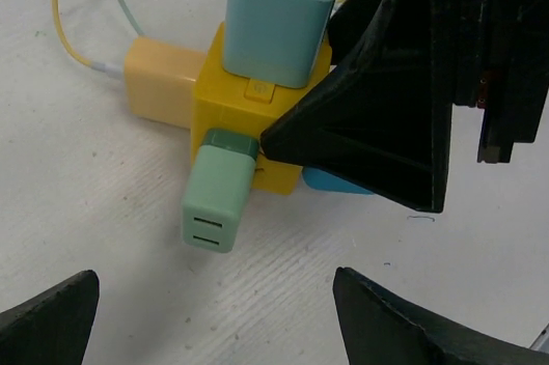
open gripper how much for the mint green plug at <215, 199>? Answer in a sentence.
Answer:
In reality, the mint green plug at <215, 199> is 25 millimetres wide.
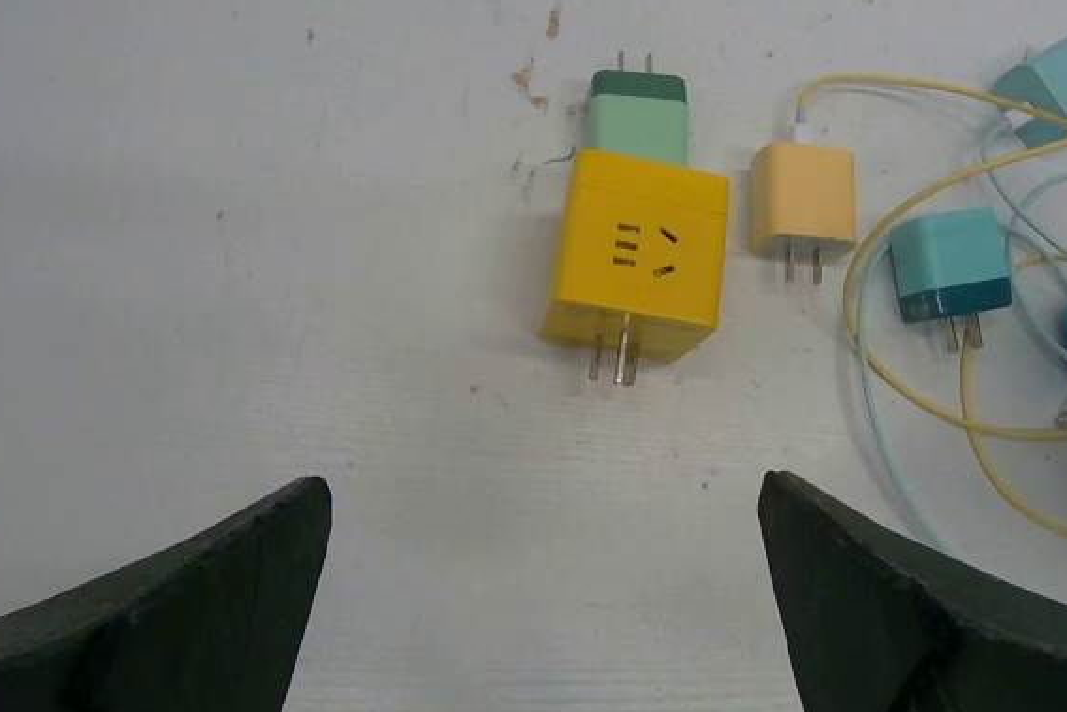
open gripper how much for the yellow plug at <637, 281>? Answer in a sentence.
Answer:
In reality, the yellow plug at <637, 281> is 58 millimetres wide.
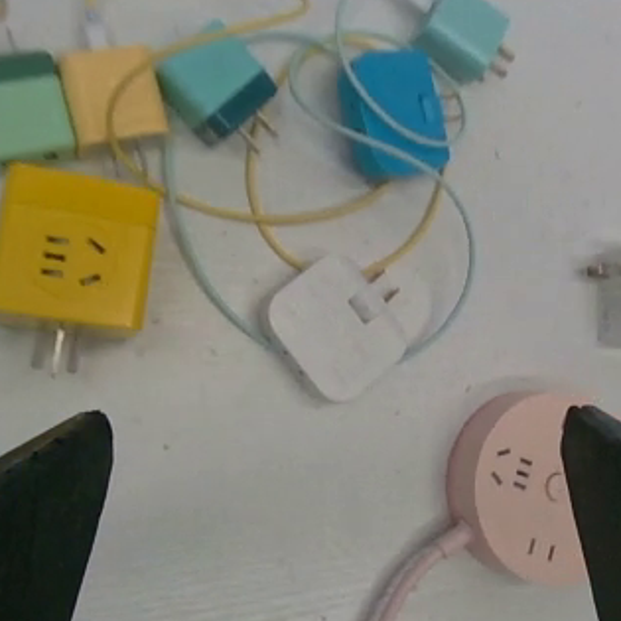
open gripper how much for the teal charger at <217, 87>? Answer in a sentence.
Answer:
In reality, the teal charger at <217, 87> is 44 millimetres wide.
